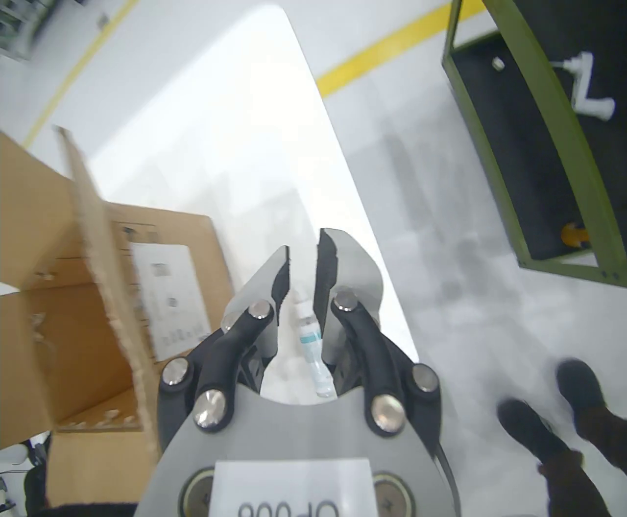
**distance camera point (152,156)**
17.1 in

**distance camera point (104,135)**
60.0 in

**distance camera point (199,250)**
13.2 in

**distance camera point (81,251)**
12.2 in

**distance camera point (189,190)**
15.7 in

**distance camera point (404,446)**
2.0 in

